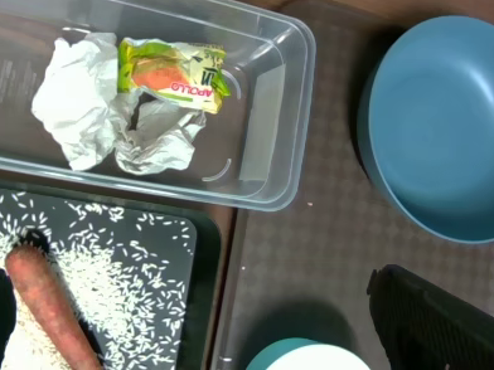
[request] Is the gap between the fingertips and the carrot at (37, 283) smaller than 36 centimetres?
A. Yes B. No
[reply] A.
